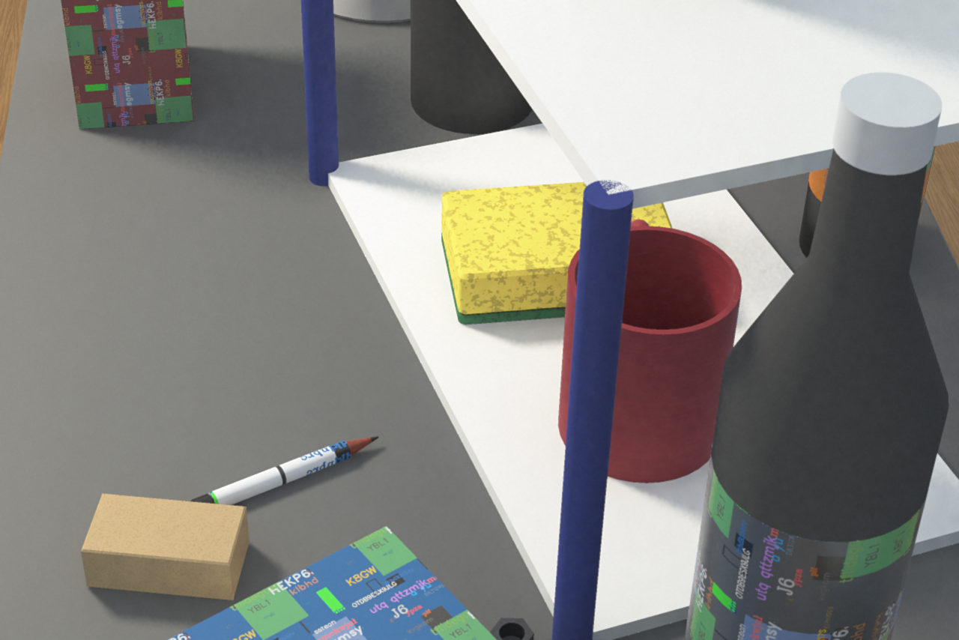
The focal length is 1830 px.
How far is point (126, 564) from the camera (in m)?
0.775
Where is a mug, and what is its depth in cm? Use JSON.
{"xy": [664, 361], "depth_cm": 78.5}
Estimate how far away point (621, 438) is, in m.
0.817
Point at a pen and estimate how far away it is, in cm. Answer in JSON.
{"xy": [285, 473], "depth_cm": 83.3}
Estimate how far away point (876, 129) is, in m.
0.535
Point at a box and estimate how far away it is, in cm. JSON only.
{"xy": [165, 546], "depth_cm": 77.5}
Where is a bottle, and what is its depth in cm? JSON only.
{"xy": [831, 404], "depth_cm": 58.4}
